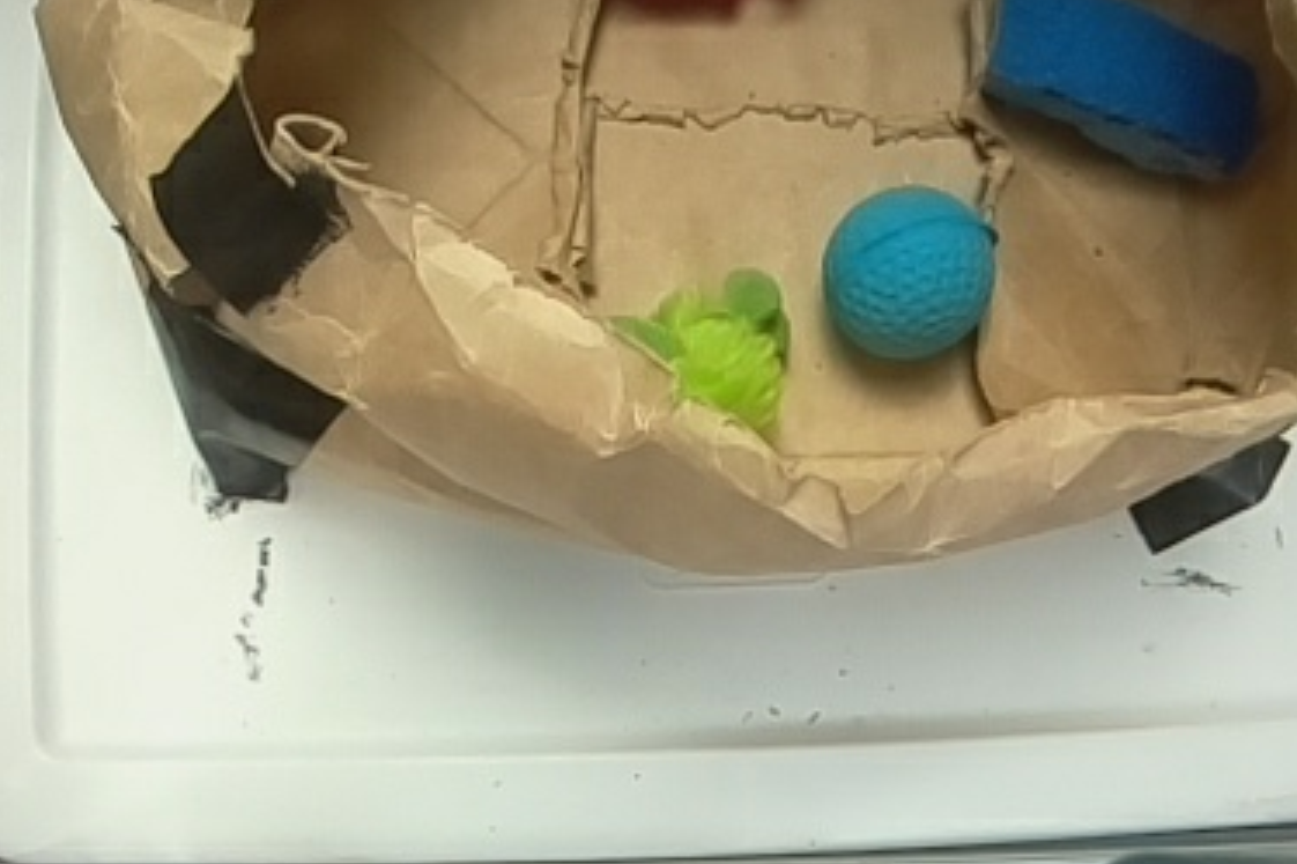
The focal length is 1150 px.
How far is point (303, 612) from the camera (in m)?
0.293
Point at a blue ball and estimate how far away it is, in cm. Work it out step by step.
Pixel: (910, 248)
Opposite edges: (910, 189), (910, 359)
Span in the image = 359 − 189 = 170 px
Physical span ≈ 3.9 cm
Distance from the camera = focal length × physical span ÷ span in the image = 1150 × 3.9 ÷ 170 = 26.4 cm
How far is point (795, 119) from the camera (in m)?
0.301
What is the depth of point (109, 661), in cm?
29.4
